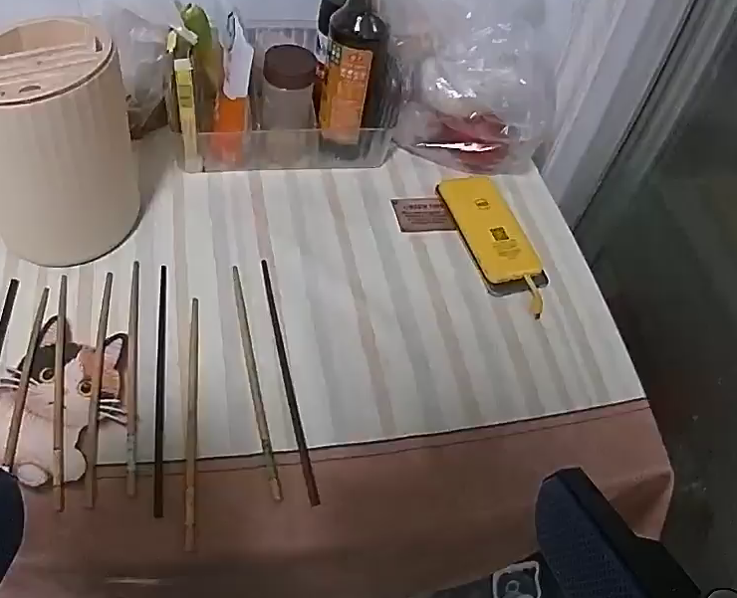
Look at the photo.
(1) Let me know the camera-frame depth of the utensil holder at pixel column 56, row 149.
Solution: 43.8 centimeters.
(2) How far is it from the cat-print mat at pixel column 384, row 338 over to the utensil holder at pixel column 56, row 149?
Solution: 33.5 centimeters.
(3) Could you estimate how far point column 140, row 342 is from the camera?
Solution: 52.0 centimeters.
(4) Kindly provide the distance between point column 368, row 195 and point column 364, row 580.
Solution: 40.3 centimeters.
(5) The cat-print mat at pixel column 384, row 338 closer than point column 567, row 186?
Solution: Yes.
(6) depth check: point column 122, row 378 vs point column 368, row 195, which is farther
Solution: Point column 368, row 195.
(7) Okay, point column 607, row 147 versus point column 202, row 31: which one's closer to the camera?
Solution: Point column 202, row 31.
